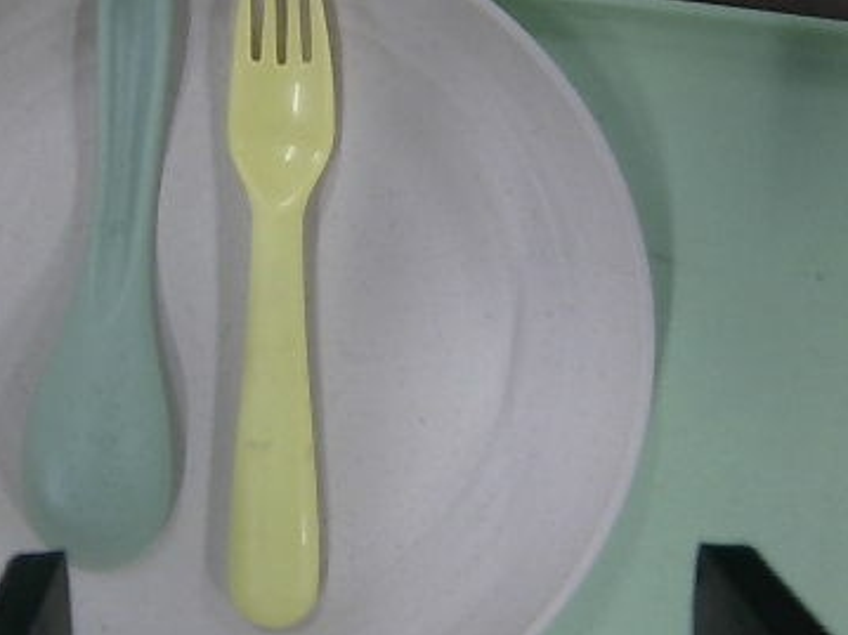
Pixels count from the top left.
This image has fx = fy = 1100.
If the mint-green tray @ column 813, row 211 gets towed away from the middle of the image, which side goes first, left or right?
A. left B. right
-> B.
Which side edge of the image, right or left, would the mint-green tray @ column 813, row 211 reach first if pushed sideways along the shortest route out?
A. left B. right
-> B.
